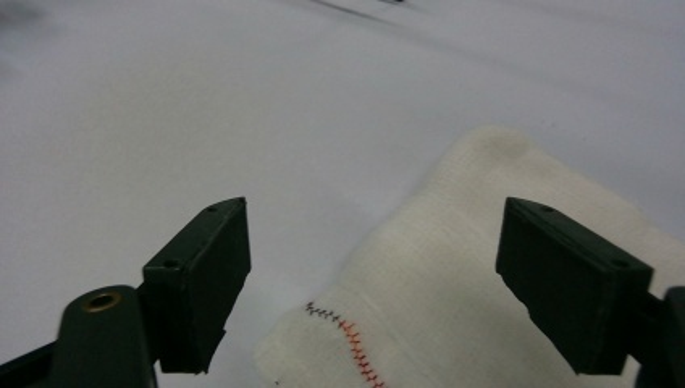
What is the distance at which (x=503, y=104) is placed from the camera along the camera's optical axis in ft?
0.605

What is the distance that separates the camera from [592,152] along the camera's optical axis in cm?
16.0

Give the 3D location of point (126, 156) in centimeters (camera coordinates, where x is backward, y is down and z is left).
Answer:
(-20.8, -2.2, 12.8)

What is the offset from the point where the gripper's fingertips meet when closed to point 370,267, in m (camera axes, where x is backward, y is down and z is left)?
(-0.035, 0.024, -0.003)

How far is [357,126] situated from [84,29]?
0.278m

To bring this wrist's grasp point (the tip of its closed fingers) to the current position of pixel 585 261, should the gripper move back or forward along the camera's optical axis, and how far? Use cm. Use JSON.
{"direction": "back", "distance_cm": 4.4}

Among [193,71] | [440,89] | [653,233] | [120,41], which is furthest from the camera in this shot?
[120,41]

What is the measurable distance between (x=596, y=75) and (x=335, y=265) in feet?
0.561

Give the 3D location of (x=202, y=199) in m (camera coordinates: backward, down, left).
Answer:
(-0.181, 0.003, 0.072)

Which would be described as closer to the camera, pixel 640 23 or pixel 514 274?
pixel 514 274

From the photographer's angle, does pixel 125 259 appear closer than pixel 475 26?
Yes

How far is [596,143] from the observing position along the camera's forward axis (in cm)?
16.3

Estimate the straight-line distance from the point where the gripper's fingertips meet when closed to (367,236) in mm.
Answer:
45

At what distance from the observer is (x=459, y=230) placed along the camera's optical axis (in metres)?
0.150

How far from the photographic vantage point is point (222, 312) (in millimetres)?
79

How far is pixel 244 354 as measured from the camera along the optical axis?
0.136 metres

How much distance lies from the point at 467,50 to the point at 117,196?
0.219 m

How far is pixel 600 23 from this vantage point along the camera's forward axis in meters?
0.206

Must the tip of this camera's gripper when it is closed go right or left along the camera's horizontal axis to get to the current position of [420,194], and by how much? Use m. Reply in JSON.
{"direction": "right", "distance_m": 0.028}

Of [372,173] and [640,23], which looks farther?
[640,23]

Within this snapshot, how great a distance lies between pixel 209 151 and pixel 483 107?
15.3 cm

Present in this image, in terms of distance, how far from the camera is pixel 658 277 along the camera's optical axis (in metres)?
0.127

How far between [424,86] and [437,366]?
0.477 feet

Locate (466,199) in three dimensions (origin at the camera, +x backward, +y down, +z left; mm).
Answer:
(-158, 3, -56)

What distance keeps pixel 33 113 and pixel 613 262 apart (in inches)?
13.08

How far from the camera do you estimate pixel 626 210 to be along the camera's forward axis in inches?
5.62

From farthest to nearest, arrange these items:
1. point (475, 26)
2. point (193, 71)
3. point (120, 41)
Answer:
point (120, 41) → point (193, 71) → point (475, 26)
